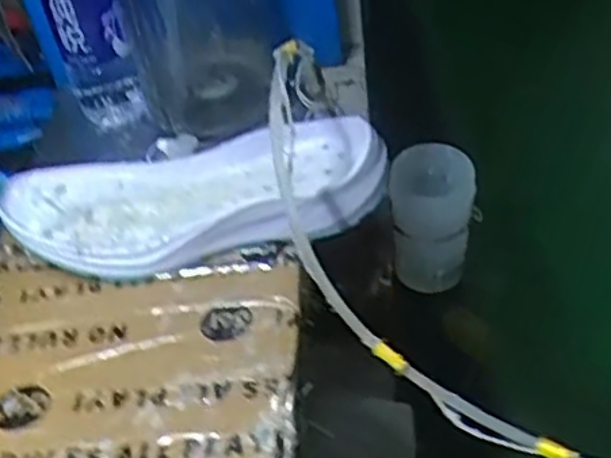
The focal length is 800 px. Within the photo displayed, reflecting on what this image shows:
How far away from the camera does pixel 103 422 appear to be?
0.480 meters

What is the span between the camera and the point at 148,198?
60.4 centimetres

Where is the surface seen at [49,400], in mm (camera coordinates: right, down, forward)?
(-158, 106, 500)

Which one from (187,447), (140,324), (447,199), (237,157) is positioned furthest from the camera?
(447,199)

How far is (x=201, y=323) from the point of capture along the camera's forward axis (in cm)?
53.3

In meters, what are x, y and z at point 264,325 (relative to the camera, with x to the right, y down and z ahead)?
(-0.026, 0.063, 0.522)

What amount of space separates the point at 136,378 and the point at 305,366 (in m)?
0.651

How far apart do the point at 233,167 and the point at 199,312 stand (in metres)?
0.125

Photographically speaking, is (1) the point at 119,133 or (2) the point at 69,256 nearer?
(2) the point at 69,256

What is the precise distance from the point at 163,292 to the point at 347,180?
0.487 feet

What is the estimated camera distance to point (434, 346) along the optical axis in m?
0.941

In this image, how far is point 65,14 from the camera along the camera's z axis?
659 mm

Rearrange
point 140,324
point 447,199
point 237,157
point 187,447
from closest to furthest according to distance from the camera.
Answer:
point 187,447, point 140,324, point 237,157, point 447,199

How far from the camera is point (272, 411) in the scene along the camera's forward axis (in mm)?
471

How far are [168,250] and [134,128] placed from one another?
208 mm

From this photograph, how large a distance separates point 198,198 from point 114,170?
0.076 metres

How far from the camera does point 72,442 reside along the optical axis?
0.473 m

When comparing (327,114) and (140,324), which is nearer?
(140,324)

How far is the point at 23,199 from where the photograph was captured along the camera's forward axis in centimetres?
59.4

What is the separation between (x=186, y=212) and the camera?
0.594 meters

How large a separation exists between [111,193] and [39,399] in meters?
0.173

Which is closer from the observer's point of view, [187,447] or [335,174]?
[187,447]

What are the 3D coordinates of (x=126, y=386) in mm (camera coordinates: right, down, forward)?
(-111, 98, 500)
